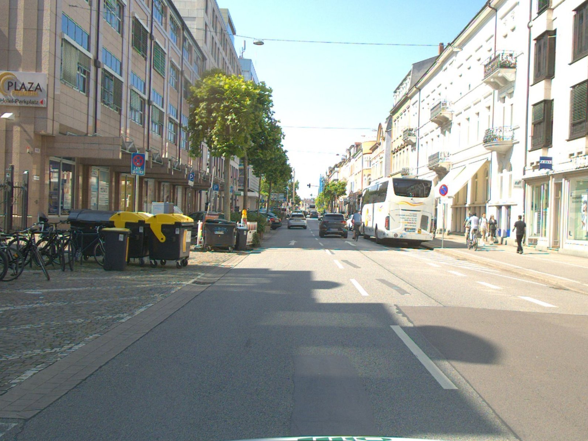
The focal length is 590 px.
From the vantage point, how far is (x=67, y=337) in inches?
285

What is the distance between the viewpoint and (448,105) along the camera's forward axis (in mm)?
49440

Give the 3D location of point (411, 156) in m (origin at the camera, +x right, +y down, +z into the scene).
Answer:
(13.06, -6.74, 65.34)

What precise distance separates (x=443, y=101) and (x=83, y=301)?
45494mm

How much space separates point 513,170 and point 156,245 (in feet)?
78.6

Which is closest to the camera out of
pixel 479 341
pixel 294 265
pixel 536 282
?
pixel 479 341

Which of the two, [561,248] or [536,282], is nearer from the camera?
[536,282]

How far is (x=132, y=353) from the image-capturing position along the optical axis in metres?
6.35

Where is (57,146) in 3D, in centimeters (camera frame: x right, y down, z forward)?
(-1051, -312, 2672)

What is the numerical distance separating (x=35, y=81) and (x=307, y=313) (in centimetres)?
2138

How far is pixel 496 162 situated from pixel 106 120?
77.0ft

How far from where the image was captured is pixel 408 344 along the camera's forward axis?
270 inches

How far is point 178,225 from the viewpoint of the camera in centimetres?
1655

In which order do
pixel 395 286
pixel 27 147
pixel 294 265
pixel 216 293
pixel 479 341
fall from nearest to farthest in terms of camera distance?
pixel 479 341 → pixel 216 293 → pixel 395 286 → pixel 294 265 → pixel 27 147

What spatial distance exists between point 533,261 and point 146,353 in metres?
17.8

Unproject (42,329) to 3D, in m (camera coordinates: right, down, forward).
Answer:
(-3.29, 1.35, 7.88)

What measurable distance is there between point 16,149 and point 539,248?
924 inches

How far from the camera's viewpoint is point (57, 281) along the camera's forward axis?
1282 cm

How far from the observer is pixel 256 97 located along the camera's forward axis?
26.6m

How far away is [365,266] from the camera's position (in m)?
17.2

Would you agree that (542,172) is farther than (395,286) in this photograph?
Yes

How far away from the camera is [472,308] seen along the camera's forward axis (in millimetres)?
9686

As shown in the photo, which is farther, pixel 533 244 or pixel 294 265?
pixel 533 244
